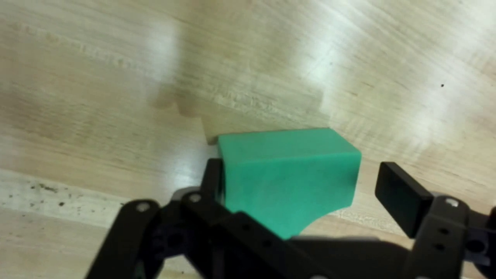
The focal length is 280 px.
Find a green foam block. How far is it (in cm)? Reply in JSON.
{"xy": [291, 167], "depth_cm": 14.6}
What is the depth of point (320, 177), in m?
0.152
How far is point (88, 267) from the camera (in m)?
0.197
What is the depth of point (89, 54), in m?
0.144
